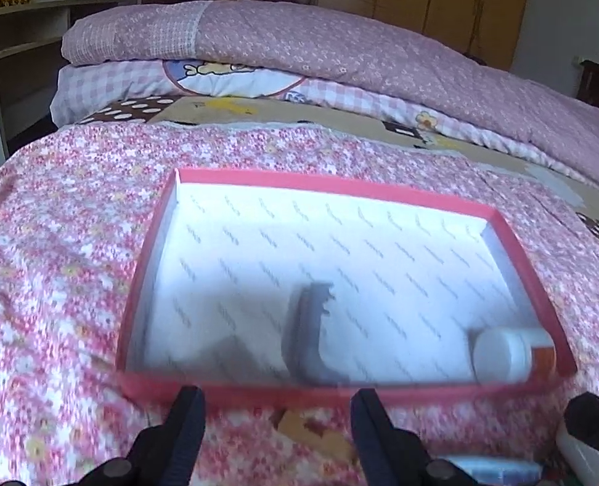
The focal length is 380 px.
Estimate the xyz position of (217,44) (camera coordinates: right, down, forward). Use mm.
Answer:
(-144, -378, 630)

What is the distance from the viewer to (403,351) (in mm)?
221

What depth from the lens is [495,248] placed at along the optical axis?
30.7cm

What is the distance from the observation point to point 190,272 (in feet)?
0.777

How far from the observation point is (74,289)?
0.652ft

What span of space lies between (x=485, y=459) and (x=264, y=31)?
0.730m

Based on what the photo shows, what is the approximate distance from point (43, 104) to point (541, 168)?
5.942ft

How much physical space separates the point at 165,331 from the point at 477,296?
0.738 ft

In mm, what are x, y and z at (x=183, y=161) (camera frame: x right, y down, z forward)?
(-120, -88, 380)

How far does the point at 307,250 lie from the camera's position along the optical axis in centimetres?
26.9

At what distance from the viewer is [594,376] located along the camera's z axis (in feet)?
0.771

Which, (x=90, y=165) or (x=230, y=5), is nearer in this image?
(x=90, y=165)

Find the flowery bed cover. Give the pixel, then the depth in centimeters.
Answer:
[13, 261], 22.7 centimeters

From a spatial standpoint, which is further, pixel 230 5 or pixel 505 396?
pixel 230 5

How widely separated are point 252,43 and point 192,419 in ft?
2.261

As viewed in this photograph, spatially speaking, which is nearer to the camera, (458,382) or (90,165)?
(458,382)

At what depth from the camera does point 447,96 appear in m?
0.702

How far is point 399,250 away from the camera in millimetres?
290
